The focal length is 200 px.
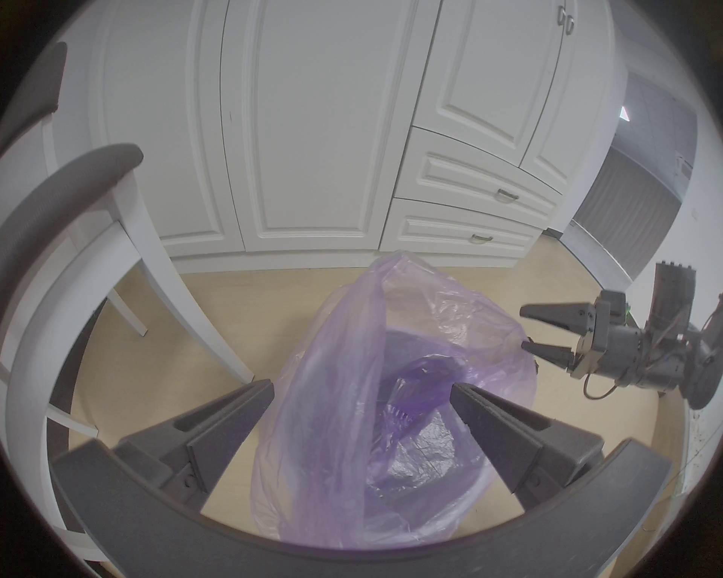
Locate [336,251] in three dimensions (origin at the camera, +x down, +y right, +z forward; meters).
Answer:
(-0.116, -0.077, 0.592)

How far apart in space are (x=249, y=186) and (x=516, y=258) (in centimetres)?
112.3

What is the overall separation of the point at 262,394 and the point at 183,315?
0.18 m

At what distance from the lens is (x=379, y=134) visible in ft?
1.17

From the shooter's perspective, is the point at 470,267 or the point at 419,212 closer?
the point at 419,212

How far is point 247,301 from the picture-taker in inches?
19.80

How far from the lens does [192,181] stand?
1.066 feet

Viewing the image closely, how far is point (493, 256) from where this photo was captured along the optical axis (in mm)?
762

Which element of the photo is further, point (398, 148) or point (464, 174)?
point (464, 174)

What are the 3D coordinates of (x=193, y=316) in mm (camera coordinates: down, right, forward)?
(32, -198, 186)

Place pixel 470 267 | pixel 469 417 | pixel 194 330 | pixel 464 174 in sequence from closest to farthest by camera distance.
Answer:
pixel 469 417 → pixel 194 330 → pixel 464 174 → pixel 470 267

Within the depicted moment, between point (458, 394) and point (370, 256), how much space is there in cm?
57.8

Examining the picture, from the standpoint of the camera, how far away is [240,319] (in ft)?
1.52

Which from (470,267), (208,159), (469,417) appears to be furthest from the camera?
(470,267)

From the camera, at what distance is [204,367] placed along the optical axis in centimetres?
35.8

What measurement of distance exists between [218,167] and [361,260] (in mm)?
478

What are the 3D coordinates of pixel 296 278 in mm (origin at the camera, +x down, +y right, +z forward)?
(-33, -201, 592)

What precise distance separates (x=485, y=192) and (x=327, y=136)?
0.48 meters

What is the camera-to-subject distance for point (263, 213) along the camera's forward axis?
1.450 feet

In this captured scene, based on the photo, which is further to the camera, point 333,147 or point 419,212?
point 419,212

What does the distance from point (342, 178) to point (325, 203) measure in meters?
0.07

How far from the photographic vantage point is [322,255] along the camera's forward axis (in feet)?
1.95

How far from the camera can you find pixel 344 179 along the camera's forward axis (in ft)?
1.39
